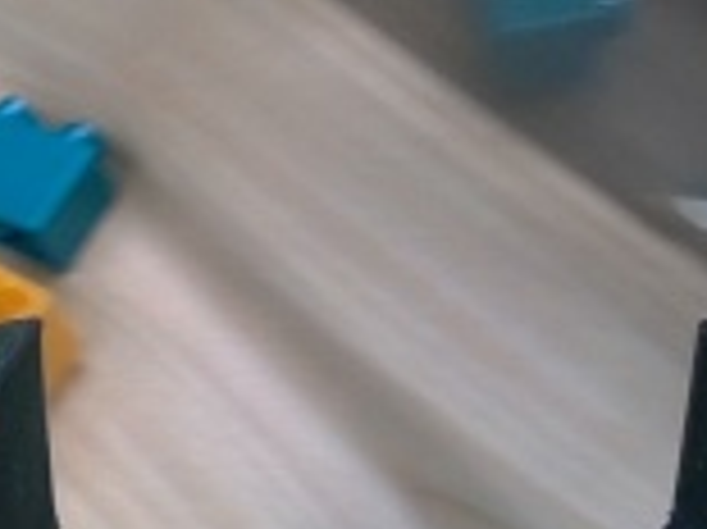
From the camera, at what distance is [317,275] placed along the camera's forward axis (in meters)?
0.173

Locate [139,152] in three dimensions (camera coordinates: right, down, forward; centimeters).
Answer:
(-4.1, -2.1, 19.0)

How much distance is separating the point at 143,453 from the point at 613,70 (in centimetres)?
10.9

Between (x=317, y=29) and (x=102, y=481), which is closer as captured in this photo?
(x=102, y=481)

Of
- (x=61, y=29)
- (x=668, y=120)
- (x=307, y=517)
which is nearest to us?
(x=307, y=517)

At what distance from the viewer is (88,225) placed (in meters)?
0.179

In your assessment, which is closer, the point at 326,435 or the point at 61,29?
the point at 326,435

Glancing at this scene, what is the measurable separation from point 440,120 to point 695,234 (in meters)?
0.049

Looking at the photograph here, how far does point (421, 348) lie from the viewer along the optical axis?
165 mm

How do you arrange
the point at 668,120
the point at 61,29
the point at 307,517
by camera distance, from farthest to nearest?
the point at 61,29 > the point at 668,120 > the point at 307,517

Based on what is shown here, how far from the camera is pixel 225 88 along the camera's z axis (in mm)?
196

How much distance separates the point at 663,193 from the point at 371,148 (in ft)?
0.170

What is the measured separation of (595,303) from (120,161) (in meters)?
0.091

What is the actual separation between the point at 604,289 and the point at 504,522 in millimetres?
43

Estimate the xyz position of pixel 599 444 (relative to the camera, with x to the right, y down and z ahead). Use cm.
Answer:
(3.8, 2.8, 15.4)

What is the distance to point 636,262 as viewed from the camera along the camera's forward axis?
0.169 metres

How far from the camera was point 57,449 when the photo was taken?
161 mm

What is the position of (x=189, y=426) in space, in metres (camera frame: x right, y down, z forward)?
(-0.027, 0.027, 0.161)

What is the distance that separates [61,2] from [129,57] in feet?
0.078

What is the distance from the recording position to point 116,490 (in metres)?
0.156

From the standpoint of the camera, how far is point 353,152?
0.608ft

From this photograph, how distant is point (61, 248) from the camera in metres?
0.173

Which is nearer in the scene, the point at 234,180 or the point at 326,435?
the point at 326,435
